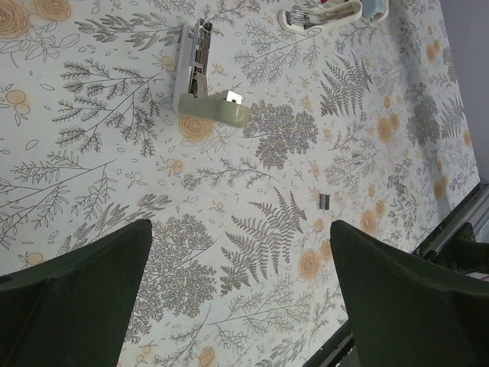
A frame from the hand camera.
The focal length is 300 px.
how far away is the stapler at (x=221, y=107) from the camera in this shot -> It's about 21.6 cm away.
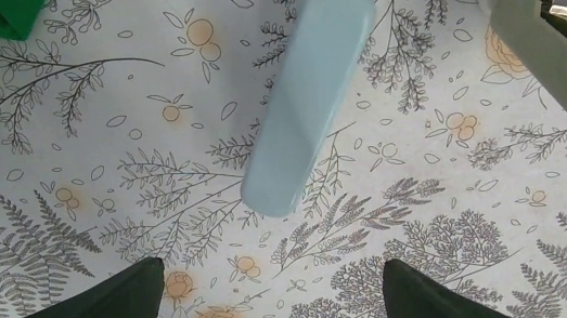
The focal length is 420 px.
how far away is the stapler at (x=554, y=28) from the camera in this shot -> It's about 14.2 cm away.
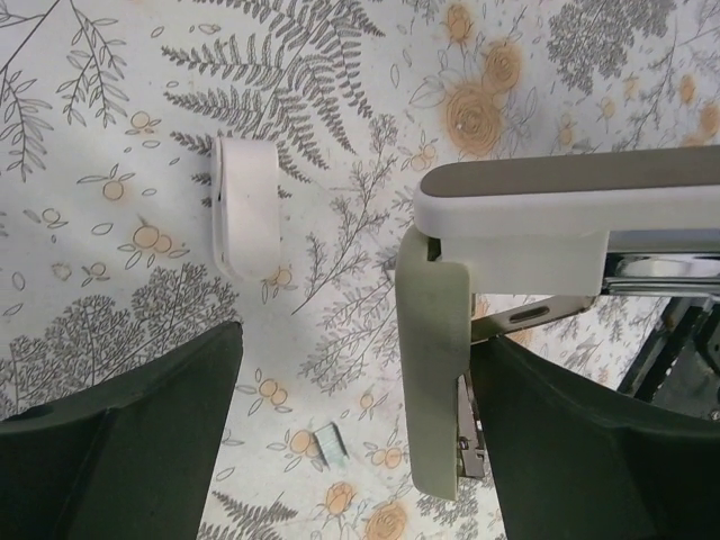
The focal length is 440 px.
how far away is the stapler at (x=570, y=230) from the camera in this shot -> It's about 9.2 cm away.
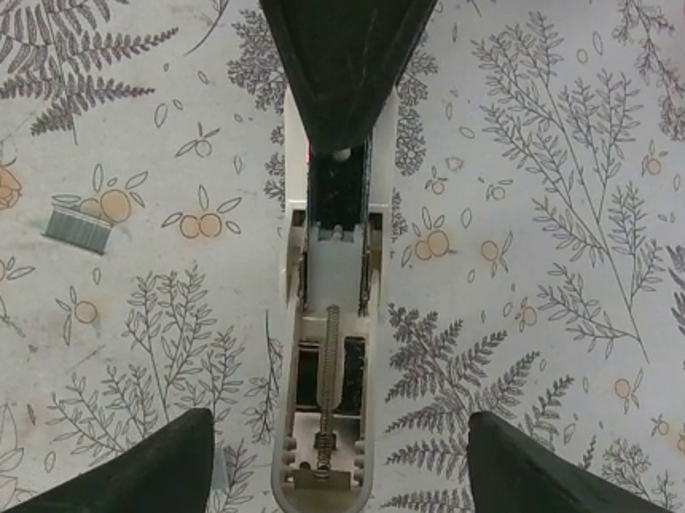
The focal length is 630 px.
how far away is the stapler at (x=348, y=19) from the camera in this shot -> It's about 12.0 cm away.
